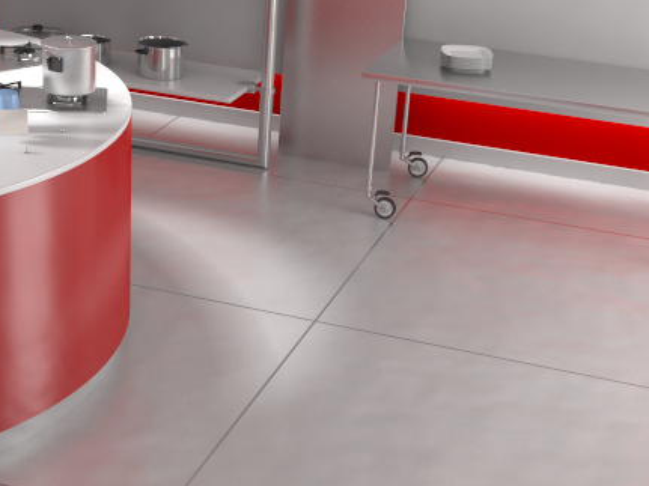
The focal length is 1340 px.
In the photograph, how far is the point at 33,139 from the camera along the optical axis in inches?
164

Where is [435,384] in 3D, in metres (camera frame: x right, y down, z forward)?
(0.39, 0.50, 4.72)

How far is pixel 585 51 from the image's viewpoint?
6391mm

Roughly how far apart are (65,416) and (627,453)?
72.4 inches

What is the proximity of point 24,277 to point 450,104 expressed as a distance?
3.53 meters

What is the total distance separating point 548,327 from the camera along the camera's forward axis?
17.1ft

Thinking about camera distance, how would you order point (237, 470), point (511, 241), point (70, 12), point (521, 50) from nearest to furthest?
point (237, 470), point (511, 241), point (521, 50), point (70, 12)

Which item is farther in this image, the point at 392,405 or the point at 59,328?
the point at 392,405

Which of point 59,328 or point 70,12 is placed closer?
point 59,328

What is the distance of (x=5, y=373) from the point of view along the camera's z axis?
396 cm

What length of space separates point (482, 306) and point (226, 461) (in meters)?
1.60

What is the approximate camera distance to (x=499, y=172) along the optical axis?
22.7ft

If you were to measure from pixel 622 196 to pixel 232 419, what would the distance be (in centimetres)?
303

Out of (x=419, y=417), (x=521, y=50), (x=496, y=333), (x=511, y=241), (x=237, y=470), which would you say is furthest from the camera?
(x=521, y=50)

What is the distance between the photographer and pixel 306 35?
22.0 feet

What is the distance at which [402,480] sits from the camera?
13.5 feet

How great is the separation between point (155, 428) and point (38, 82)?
4.43 ft

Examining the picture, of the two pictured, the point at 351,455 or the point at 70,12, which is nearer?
the point at 351,455

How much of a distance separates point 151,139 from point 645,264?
2.56 metres

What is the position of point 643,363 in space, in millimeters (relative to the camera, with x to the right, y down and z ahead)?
(1179, 448, 4995)

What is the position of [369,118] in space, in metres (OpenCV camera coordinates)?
(0.22, -0.62, 6.75)

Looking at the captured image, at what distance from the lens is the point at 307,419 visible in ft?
14.5

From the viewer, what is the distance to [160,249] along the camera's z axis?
5.68 meters
